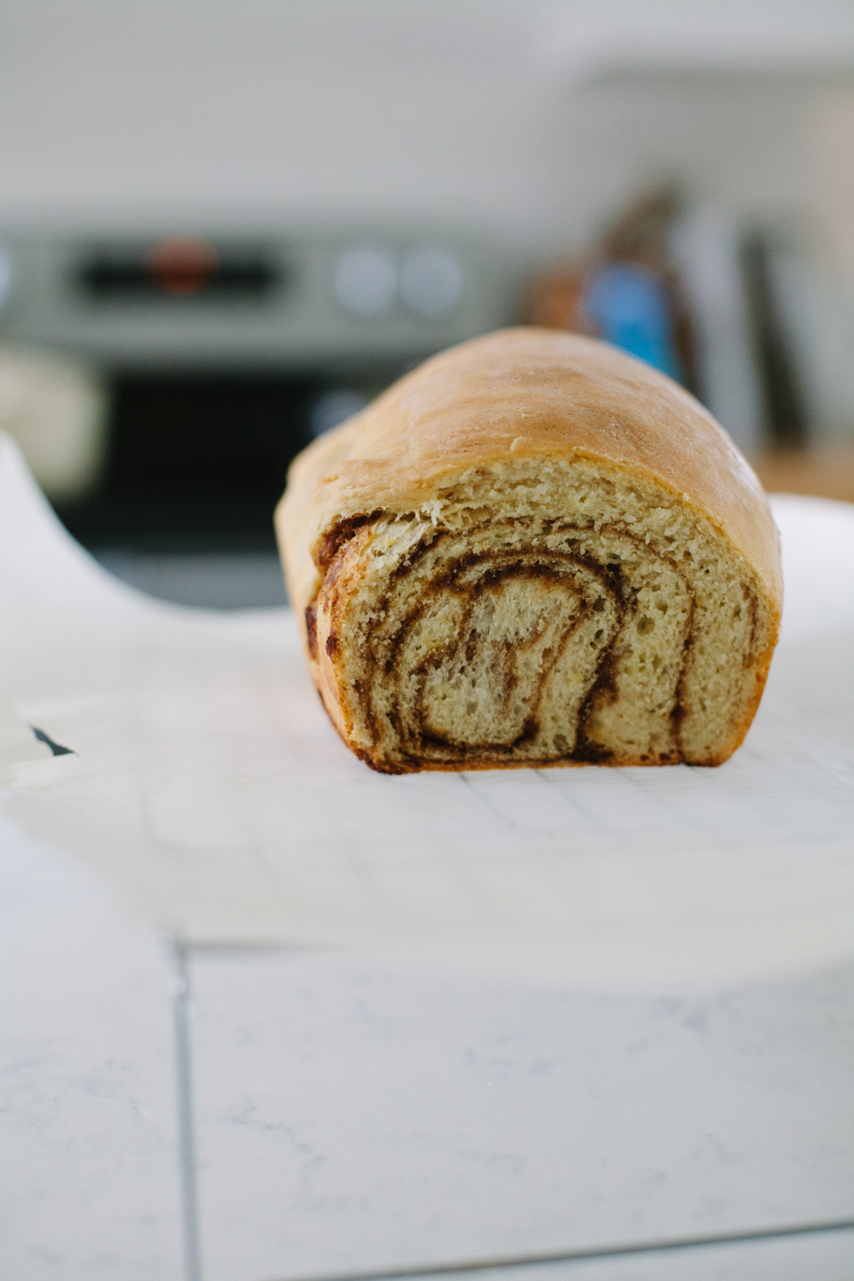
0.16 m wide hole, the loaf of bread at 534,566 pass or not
Yep.

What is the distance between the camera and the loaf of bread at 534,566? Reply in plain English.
It's about 0.379 m away.

